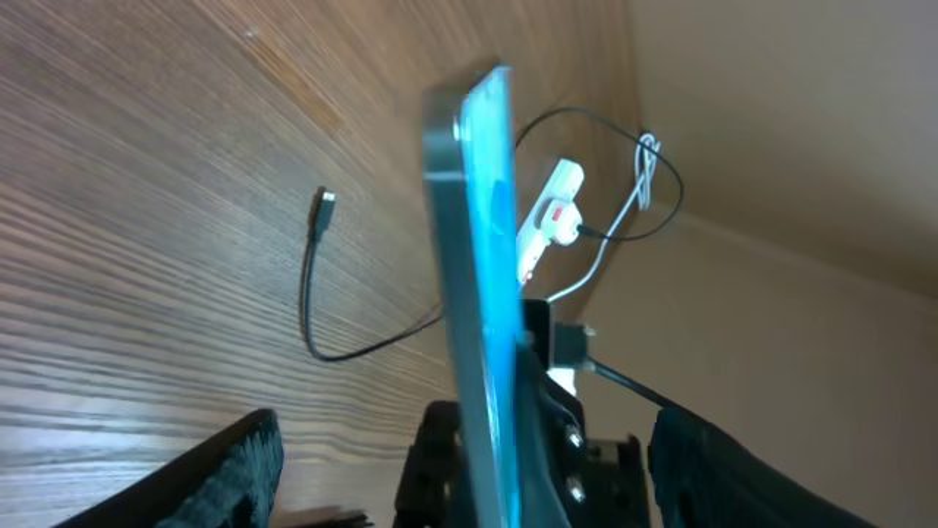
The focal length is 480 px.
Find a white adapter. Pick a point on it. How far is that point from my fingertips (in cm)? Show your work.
Where the fingertips would meet: at (465, 433), depth ≈ 9.5 cm
White adapter: at (545, 229), depth ≈ 60.8 cm
Forward = object depth − fingertip depth = 60.8 − 9.5 = 51.3 cm
Right of the fingertips ≈ 9.7 cm
Down from the fingertips ≈ -7.9 cm
Total distance = √(forward² + right² + down²) = √(51.3² + 9.7² + (-7.9)²) = 52.8 cm
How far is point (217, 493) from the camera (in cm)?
7.2
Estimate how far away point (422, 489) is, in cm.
20.2
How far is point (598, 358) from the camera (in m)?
0.937
